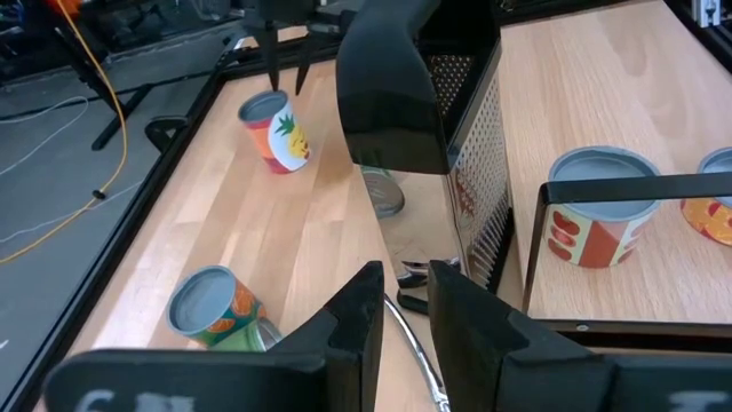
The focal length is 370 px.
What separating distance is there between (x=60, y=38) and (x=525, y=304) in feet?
8.873

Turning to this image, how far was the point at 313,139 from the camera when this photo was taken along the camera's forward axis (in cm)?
51.8

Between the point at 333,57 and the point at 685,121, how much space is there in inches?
19.99

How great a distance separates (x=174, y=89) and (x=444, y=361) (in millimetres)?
3332

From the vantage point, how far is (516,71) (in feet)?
1.396

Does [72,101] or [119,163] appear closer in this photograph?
[119,163]

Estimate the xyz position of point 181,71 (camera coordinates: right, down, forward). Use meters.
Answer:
(-1.549, -1.145, 3.023)

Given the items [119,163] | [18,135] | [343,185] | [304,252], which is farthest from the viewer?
[18,135]

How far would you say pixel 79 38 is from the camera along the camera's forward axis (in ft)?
6.521

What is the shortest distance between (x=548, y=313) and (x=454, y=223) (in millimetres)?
105

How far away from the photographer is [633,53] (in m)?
0.393

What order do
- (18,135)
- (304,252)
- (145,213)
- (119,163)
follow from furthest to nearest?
(18,135) → (119,163) → (145,213) → (304,252)

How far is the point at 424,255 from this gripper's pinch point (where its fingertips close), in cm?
14.2

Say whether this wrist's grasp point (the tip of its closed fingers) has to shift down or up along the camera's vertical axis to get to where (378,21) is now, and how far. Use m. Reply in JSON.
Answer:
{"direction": "up", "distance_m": 0.091}

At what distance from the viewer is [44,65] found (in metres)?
3.686

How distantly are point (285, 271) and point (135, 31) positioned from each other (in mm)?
4184

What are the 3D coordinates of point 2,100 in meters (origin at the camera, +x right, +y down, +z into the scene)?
(-3.779, -1.140, 3.787)

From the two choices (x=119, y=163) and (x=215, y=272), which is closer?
(x=215, y=272)

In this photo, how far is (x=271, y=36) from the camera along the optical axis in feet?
1.325

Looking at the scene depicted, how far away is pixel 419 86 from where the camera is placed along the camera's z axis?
0.148m

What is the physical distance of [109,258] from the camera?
0.452 metres

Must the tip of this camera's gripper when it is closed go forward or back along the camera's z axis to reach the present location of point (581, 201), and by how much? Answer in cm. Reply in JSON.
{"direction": "forward", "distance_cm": 3.4}

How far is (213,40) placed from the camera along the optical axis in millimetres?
3273

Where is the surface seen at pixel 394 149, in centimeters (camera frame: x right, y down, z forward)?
(1.2, -2.9, 17.7)

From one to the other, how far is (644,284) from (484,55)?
18.5 centimetres

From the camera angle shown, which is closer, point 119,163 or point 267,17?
point 267,17

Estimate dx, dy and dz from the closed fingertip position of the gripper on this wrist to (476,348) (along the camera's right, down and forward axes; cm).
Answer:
(1.0, 0.6, -4.2)
